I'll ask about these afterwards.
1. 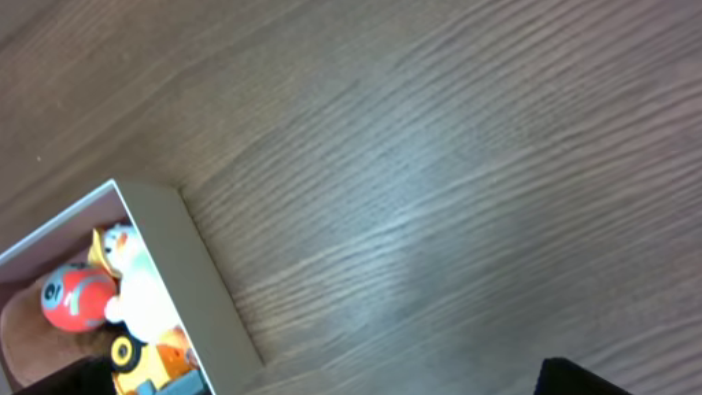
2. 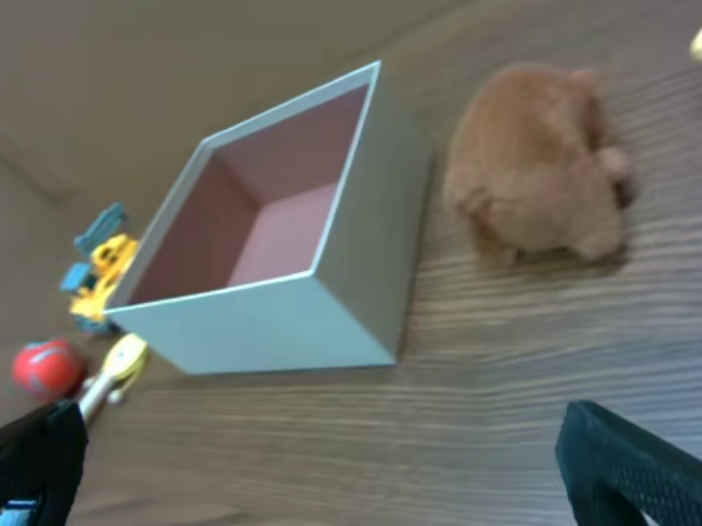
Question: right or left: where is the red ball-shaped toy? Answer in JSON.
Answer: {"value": "left"}

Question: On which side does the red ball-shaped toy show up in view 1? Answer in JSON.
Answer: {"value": "left"}

